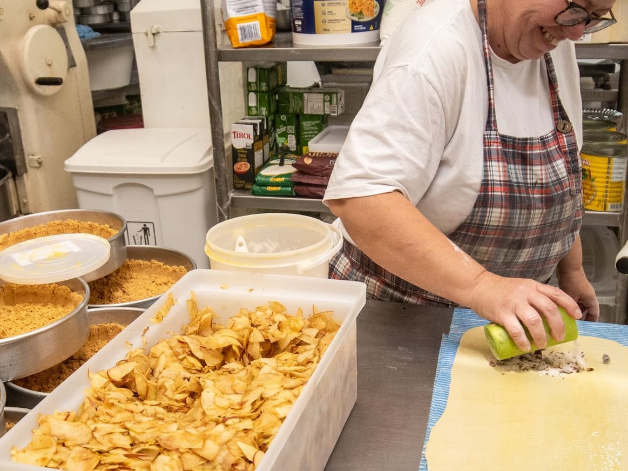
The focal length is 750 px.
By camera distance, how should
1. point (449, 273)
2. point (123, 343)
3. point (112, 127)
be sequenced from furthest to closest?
point (112, 127) → point (449, 273) → point (123, 343)

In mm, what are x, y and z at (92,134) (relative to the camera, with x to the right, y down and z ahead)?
(-891, -406, 2936)

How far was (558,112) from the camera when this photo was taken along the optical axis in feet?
4.99

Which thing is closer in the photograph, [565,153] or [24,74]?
[565,153]

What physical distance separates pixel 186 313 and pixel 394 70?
561mm

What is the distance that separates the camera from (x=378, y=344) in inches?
51.5

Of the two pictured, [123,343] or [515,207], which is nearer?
[123,343]

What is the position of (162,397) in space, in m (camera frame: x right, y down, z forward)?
(-0.19, 0.20, 0.92)

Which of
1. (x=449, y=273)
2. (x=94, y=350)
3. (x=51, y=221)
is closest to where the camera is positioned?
(x=449, y=273)

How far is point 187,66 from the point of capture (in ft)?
8.91

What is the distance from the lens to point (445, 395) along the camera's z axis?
1.15 meters

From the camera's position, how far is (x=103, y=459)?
76 centimetres

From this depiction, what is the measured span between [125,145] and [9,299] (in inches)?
50.5

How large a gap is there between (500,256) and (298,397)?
806mm

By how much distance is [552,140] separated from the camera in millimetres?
1484

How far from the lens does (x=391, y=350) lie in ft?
4.23

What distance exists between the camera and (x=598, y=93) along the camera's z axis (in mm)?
2872

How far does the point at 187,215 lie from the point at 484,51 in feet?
4.92

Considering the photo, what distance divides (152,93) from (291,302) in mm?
1915

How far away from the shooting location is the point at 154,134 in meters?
2.77

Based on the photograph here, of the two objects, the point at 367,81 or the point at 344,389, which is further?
the point at 367,81

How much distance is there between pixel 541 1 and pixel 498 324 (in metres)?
0.54

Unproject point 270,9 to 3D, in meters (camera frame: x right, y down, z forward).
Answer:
(-0.14, -0.73, 2.42)
